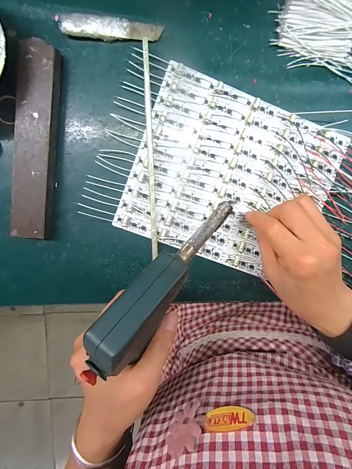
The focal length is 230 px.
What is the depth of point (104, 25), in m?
0.236
